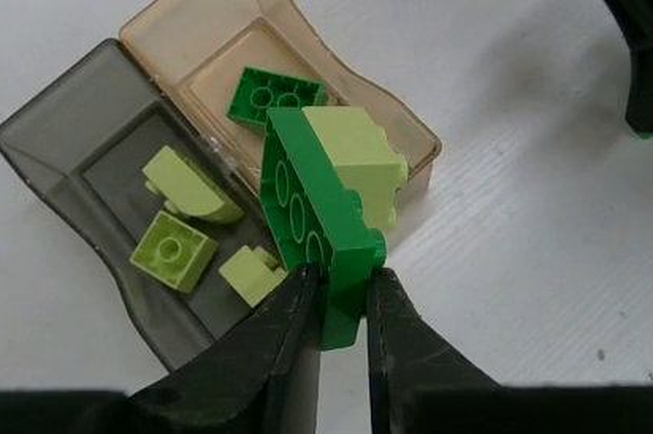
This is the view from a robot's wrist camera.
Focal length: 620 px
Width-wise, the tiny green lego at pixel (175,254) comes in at 1.4 in.
